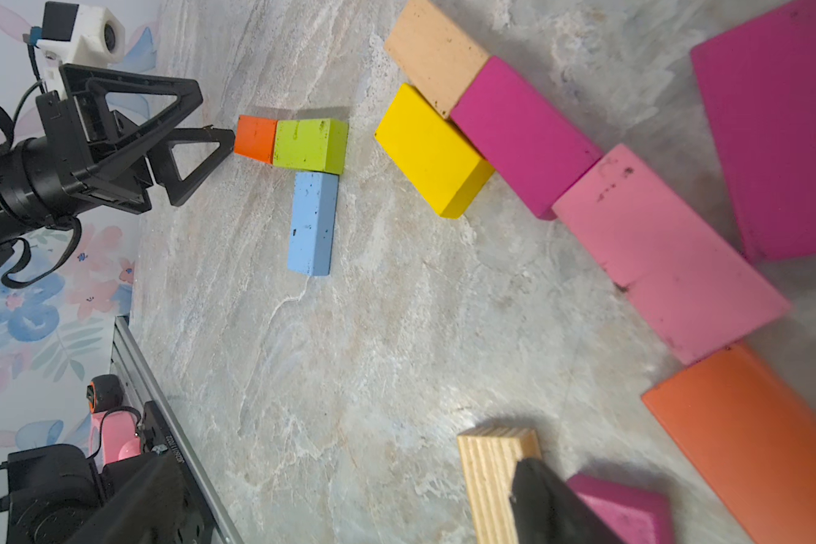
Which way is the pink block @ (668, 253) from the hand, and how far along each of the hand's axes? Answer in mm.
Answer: 94 to the right, 31 up and 48 forward
